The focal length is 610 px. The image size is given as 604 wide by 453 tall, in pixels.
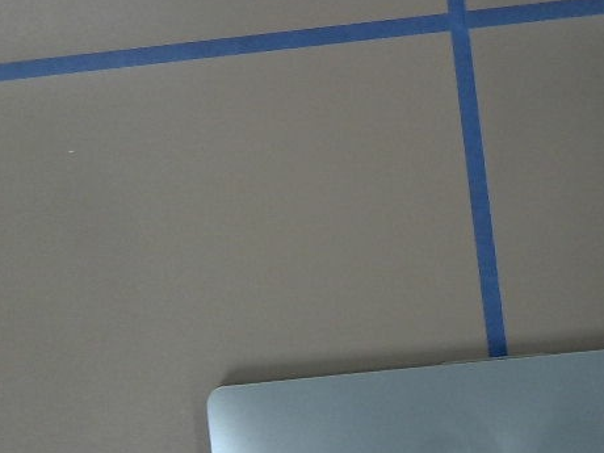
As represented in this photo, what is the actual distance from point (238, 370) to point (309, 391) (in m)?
0.041

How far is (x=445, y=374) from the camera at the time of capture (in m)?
0.322

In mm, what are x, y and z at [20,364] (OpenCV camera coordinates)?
(-157, 77, 352)

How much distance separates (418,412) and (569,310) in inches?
3.83

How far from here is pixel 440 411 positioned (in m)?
0.322

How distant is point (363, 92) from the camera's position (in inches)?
13.08

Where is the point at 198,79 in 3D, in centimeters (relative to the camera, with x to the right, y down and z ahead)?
(-5.8, -8.3, 34.1)

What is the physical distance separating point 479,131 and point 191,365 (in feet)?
0.669

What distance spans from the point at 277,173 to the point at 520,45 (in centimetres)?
15.1

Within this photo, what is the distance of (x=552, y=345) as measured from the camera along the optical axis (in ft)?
1.062

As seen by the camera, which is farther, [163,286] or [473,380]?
[163,286]

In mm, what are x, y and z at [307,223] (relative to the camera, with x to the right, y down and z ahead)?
(3, -2, 336)

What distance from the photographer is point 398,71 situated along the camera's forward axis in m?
0.330

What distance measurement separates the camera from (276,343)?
1.110ft

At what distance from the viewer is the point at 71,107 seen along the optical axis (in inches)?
13.70

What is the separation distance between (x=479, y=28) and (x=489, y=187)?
0.087 metres

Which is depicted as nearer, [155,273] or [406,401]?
[406,401]

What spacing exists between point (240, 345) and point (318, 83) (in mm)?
151

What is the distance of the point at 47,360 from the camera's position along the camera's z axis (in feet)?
1.151

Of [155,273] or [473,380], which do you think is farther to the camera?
[155,273]

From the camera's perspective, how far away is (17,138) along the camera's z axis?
351mm
